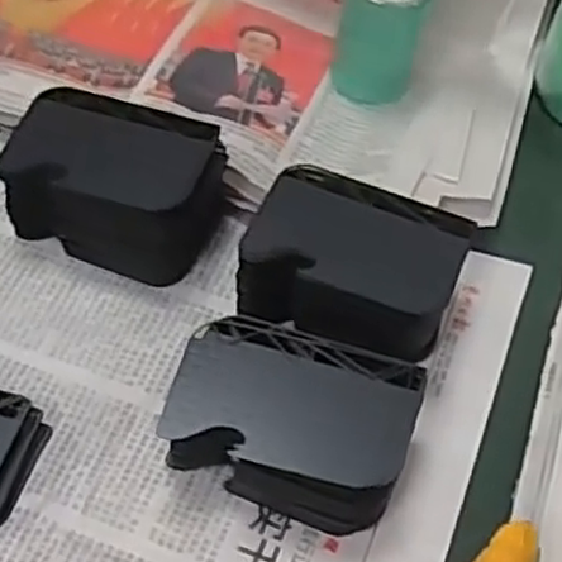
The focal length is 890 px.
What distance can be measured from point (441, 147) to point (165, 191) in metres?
0.142

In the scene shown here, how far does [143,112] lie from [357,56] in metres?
0.121

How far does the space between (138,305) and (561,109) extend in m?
0.244

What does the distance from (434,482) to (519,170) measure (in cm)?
17.2

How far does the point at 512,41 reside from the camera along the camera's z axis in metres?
0.488

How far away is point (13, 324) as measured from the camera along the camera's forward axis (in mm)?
388

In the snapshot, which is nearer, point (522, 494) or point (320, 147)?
point (522, 494)

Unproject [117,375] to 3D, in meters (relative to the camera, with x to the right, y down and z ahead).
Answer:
(-0.071, 0.041, 0.378)

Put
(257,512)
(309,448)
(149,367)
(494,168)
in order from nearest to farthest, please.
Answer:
(309,448)
(257,512)
(149,367)
(494,168)

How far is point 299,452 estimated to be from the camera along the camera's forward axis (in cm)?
31.5

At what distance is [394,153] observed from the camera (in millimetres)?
434

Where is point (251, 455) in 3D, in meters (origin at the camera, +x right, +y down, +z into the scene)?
(-0.011, 0.062, 0.316)

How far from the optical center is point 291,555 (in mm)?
336

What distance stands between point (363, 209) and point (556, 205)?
11.6cm

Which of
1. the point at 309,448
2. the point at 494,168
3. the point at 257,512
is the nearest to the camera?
the point at 309,448

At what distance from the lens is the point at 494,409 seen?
1.237ft

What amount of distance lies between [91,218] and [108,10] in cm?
14.6

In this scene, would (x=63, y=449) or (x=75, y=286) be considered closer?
(x=63, y=449)

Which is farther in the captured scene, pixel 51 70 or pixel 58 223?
pixel 51 70

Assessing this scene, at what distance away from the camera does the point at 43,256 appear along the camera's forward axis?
41.1 centimetres

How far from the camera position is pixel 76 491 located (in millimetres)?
349

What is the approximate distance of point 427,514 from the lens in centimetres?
35.0

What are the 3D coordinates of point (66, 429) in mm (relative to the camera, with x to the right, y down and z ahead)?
(-89, 62, 363)
